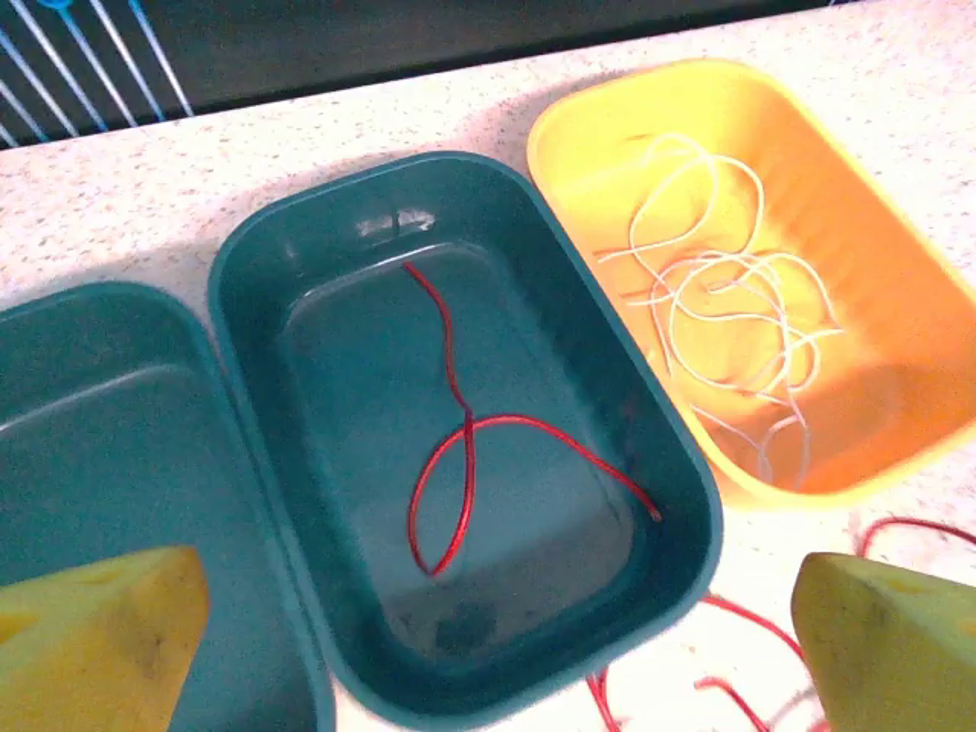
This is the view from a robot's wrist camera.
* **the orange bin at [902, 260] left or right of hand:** right
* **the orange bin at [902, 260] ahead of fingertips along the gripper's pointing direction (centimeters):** 23
